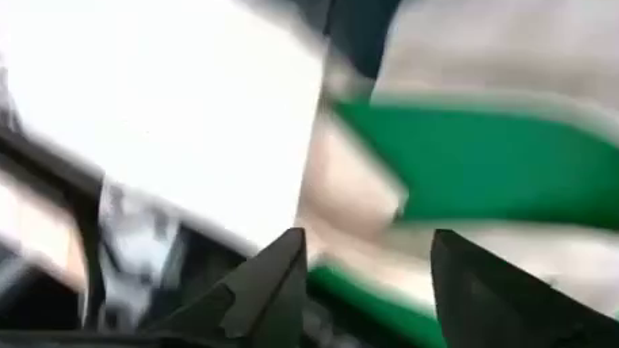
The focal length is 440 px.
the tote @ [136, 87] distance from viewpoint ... 20 cm
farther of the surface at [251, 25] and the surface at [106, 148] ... the surface at [106, 148]
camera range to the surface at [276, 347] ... 8 cm
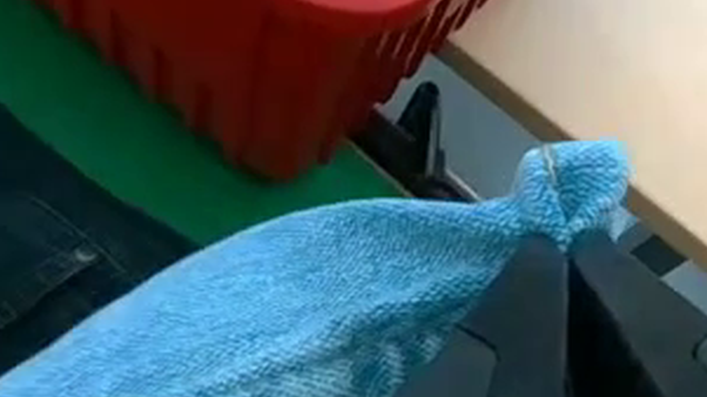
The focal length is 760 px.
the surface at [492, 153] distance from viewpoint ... 54 cm
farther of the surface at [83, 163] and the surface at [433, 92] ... the surface at [433, 92]
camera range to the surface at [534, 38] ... 56 cm
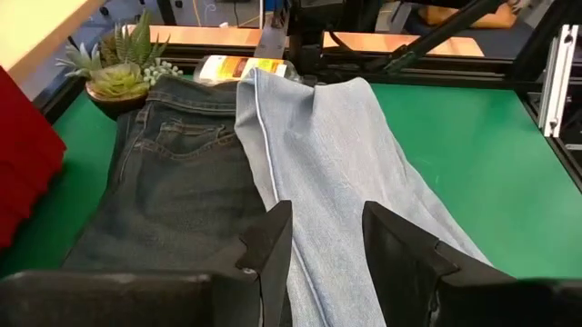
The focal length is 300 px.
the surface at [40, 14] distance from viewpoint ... 62 cm
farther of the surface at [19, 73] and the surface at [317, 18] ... the surface at [19, 73]
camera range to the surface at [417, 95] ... 47 cm
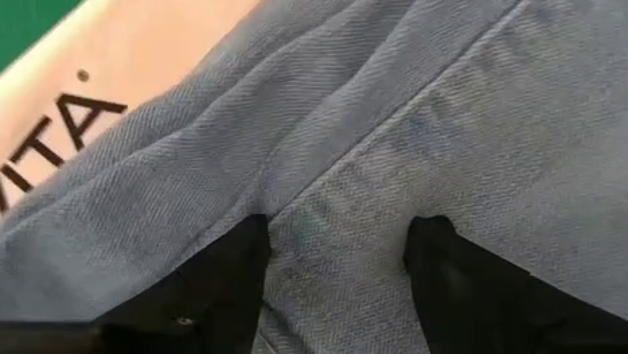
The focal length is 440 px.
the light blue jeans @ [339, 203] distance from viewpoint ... 12 cm
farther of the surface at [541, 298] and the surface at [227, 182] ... the surface at [227, 182]
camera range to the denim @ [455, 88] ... 12 cm
